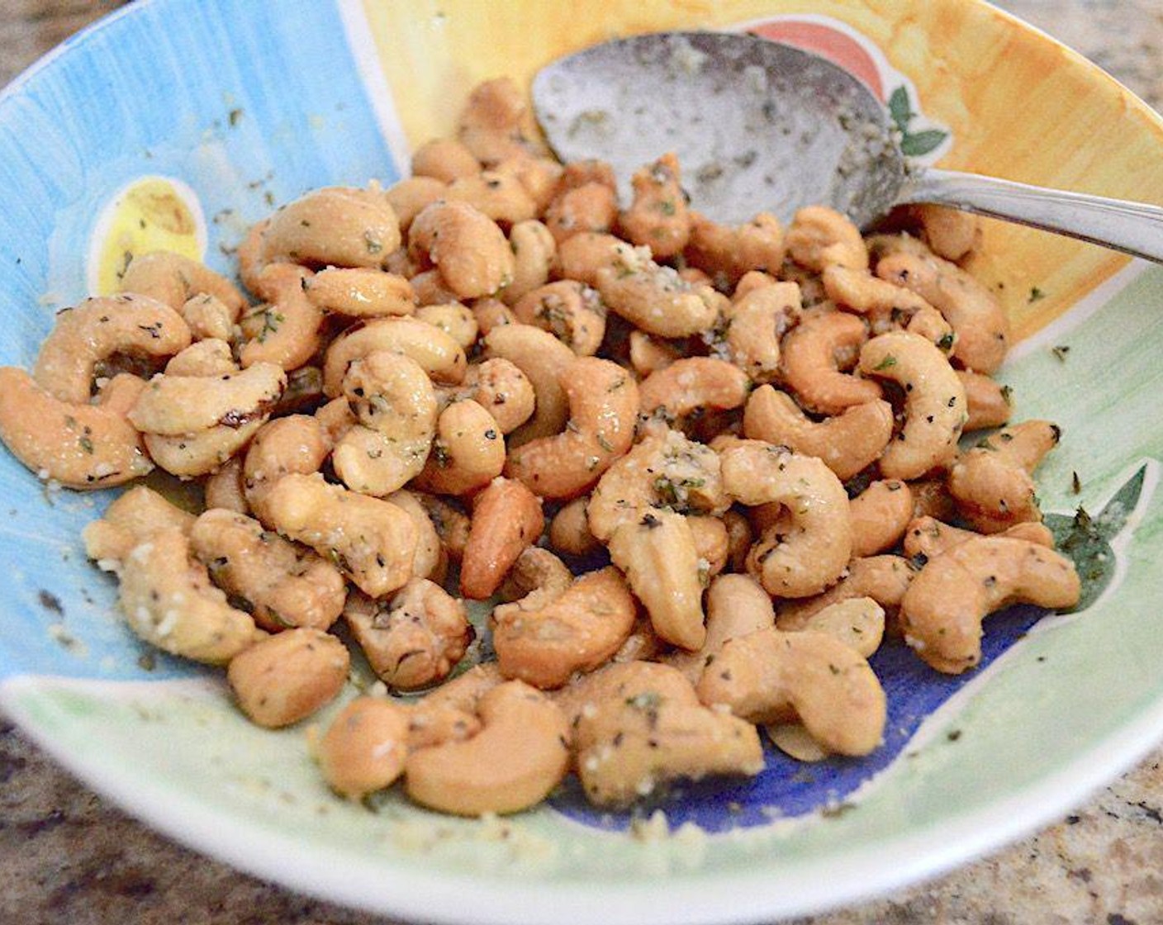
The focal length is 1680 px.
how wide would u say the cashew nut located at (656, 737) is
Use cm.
1.7 cm.
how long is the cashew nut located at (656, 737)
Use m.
0.026 m.
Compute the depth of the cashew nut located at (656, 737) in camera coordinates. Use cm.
23.6 cm.
